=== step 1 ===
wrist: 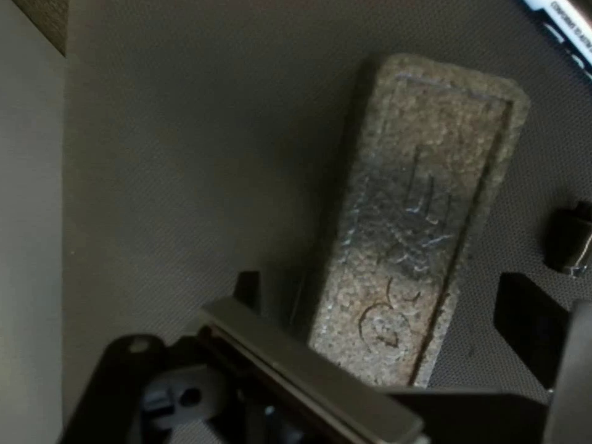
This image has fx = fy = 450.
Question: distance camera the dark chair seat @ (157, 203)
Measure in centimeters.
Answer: 17.6

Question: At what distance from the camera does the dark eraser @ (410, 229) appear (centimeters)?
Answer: 15.7

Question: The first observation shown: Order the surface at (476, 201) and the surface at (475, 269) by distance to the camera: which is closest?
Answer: surface at (476, 201)

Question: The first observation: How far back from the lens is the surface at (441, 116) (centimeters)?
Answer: 14.7

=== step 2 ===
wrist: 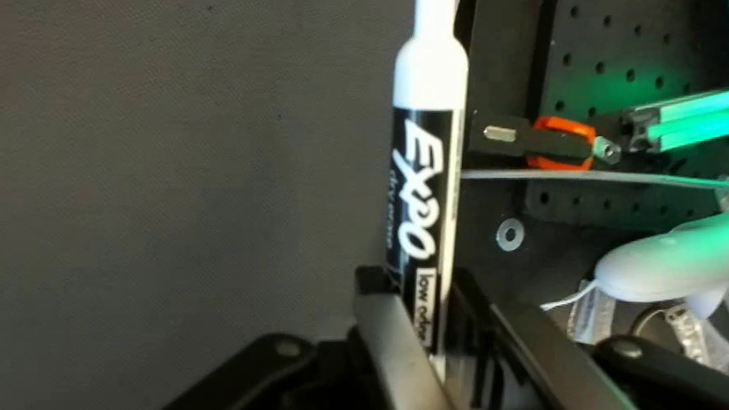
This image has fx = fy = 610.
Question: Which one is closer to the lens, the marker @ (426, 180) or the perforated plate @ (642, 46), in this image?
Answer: marker

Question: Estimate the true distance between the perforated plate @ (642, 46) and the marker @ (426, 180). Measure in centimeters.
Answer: 27.7

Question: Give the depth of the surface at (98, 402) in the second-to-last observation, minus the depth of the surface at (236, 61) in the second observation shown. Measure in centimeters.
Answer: -17.8

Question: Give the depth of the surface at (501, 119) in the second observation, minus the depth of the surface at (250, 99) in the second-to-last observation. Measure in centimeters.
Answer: 14.7

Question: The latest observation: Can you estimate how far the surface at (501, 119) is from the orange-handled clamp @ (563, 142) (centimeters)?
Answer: 3.9

